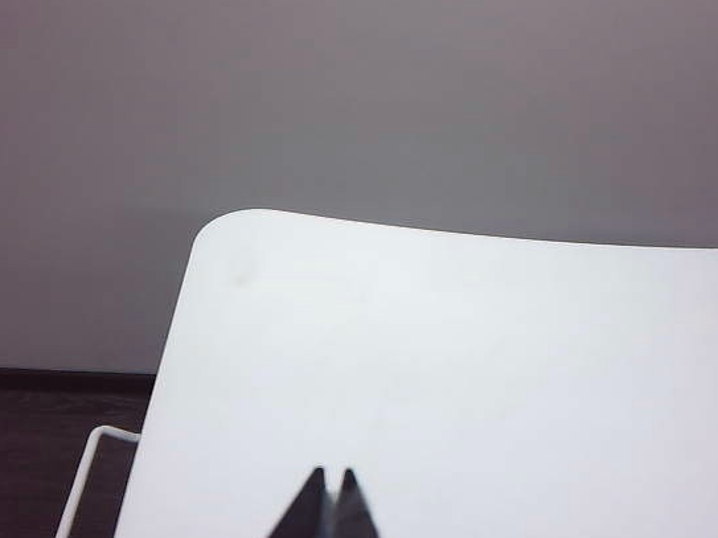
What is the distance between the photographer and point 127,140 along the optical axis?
82.2cm

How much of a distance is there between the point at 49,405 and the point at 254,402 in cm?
95.8

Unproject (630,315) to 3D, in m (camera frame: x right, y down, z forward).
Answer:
(0.197, 0.034, 0.429)

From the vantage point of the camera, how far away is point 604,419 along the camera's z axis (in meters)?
0.35

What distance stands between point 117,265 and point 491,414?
30.36 inches

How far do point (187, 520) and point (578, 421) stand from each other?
0.724ft

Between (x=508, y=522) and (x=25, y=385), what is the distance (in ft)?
3.60

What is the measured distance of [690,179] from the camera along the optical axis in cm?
84.7

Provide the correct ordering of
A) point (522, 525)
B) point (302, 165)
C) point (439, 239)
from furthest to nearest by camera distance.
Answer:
point (302, 165), point (439, 239), point (522, 525)

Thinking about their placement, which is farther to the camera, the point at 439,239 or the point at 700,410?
the point at 439,239

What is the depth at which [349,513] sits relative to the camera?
0.286 ft

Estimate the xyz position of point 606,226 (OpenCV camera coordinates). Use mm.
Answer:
(380, -65, 905)

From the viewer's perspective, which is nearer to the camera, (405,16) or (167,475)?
(167,475)

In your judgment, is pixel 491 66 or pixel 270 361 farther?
pixel 491 66

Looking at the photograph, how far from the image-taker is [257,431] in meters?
0.33

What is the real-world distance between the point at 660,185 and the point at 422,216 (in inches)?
13.74

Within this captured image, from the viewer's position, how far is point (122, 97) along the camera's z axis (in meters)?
0.78

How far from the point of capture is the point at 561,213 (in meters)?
0.89

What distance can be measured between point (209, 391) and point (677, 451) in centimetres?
27.0

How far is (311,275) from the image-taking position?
0.43 meters

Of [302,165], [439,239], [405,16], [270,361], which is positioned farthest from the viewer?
[302,165]

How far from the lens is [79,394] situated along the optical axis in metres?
1.16

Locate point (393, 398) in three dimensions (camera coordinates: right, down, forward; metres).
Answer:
(0.020, 0.076, 0.353)
